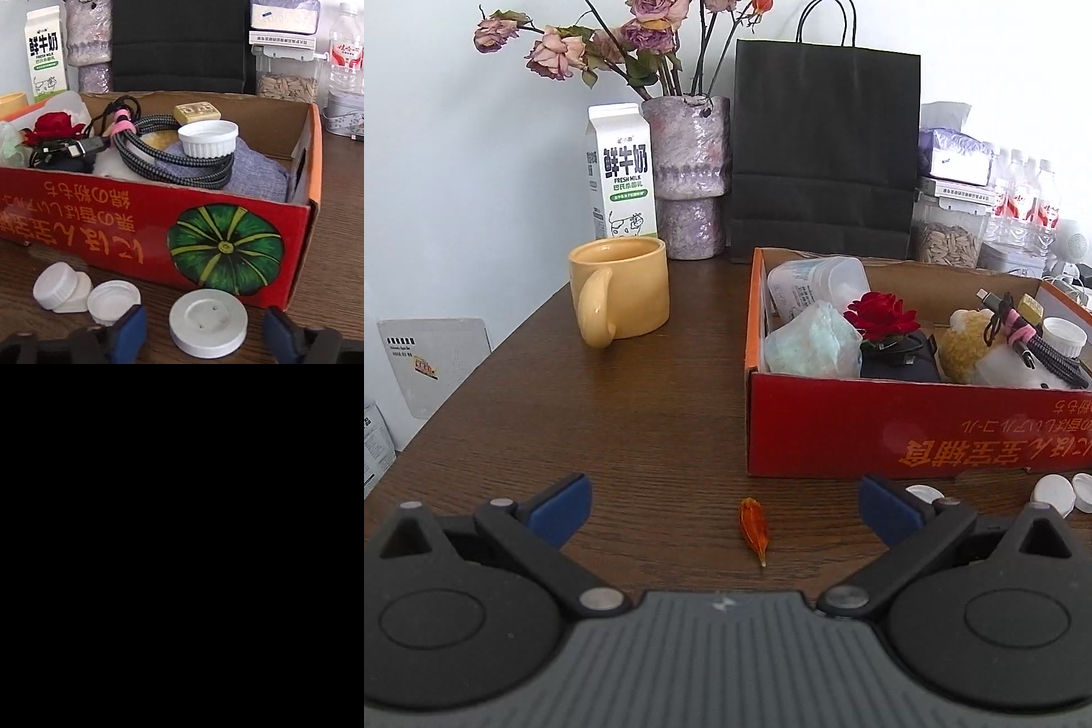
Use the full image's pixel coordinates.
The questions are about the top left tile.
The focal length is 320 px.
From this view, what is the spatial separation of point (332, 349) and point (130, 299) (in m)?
0.117

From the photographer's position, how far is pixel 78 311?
6.47 inches

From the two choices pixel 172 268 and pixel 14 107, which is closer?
pixel 172 268

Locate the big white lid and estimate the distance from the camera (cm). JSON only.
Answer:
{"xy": [208, 329], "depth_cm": 14.3}

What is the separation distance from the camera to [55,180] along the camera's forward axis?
0.556 ft

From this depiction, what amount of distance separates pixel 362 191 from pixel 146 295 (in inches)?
9.37

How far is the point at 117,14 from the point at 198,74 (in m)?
0.201

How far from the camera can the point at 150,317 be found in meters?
0.161

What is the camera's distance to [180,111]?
0.801ft

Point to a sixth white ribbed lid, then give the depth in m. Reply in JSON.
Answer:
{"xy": [207, 138], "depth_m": 0.203}

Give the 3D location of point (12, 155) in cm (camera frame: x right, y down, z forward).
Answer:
(-16.0, -3.1, 27.4)

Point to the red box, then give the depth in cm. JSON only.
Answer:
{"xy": [128, 210], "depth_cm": 16.1}

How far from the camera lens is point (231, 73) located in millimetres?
500

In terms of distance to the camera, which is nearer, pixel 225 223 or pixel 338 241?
pixel 225 223

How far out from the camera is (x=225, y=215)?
14.1 cm

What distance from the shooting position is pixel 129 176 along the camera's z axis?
0.654 feet

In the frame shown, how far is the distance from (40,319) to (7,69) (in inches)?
35.53

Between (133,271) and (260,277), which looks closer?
(260,277)

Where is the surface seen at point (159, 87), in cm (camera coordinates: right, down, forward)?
(-4.2, -17.1, 56.4)

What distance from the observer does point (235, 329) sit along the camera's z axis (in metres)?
0.141
